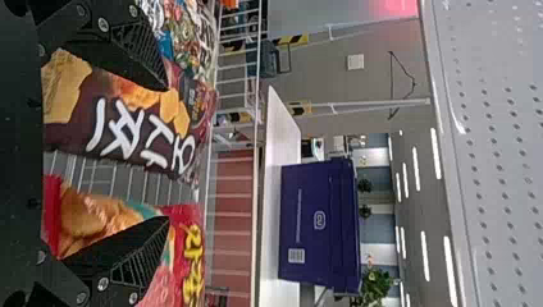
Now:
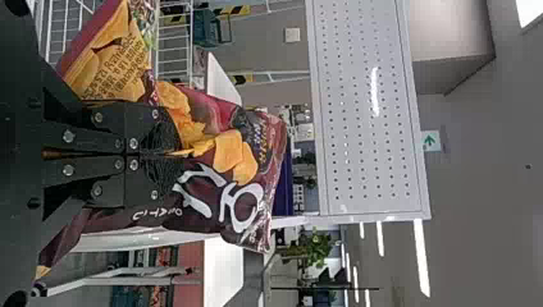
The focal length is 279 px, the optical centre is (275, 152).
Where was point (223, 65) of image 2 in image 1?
[282, 97]
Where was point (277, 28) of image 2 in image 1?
[338, 56]
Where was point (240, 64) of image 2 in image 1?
[297, 94]
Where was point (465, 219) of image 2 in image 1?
out of view
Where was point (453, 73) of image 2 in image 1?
out of view
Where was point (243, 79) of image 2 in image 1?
[302, 111]
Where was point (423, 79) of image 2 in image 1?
hidden
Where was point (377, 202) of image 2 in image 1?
out of view
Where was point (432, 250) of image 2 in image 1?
out of view
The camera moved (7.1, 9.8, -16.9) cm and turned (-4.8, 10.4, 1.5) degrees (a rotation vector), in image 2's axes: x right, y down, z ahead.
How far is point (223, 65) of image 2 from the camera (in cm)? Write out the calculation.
Same point in image 1: (282, 97)
Lens distortion: small
With the camera's turn undone = (282, 97) rotated by (4.8, -10.4, -1.5) degrees = (229, 72)
Disparity in y = 72 - 65 = 7 px, too small to triangulate
Estimated depth ≈ 248.1 cm
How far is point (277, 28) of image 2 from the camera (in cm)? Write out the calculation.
Same point in image 1: (338, 56)
Lens distortion: small
With the camera's turn undone = (338, 56) rotated by (4.8, -10.4, -1.5) degrees = (285, 31)
Disparity in x = 285 - 277 = 8 px, too small to triangulate
Estimated depth ≈ 241.6 cm
